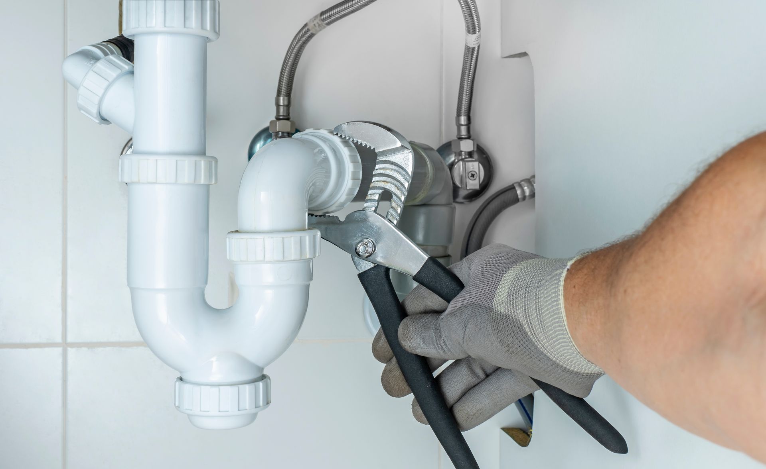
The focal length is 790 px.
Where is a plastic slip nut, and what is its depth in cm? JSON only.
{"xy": [168, 169], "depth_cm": 41.6}
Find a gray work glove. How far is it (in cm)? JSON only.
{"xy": [492, 336], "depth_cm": 46.4}
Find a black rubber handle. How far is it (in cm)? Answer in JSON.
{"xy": [561, 398], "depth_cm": 47.6}
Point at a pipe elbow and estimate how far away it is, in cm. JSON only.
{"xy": [229, 327], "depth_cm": 43.7}
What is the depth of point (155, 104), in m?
0.42
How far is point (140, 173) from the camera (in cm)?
41.6
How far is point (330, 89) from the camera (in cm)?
65.9
